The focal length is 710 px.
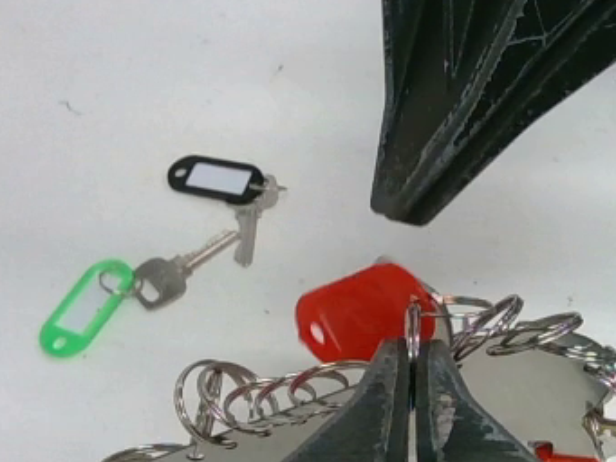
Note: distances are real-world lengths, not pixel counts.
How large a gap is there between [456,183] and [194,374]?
0.167 meters

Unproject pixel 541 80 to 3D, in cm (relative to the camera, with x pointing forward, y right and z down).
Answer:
(13.9, 4.7, -3.1)

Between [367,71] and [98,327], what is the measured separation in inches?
7.73

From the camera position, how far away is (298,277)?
313mm

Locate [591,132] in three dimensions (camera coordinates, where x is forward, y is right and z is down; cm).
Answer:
(35.1, 14.7, -5.2)

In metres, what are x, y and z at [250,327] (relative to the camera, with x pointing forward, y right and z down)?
(0.300, -0.023, 0.040)

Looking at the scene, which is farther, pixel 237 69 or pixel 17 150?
pixel 237 69

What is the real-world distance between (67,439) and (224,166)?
0.465 ft

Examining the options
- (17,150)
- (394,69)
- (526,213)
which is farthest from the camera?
(17,150)

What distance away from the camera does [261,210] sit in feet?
1.111

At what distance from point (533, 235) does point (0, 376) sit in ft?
0.757

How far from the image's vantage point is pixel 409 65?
164 millimetres

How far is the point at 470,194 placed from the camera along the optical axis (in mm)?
333

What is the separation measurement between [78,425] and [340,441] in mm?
215

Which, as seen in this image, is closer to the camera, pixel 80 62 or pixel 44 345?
pixel 44 345

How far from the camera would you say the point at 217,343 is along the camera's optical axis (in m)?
0.296

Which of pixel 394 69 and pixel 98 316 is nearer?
pixel 394 69

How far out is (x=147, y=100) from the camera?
1.294 feet

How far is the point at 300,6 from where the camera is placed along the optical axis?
437 mm

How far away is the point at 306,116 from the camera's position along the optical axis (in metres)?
0.376

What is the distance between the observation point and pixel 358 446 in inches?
3.49

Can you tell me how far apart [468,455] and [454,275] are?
0.743 feet

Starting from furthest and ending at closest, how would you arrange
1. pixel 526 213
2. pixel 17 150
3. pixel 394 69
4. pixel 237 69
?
pixel 237 69 → pixel 17 150 → pixel 526 213 → pixel 394 69
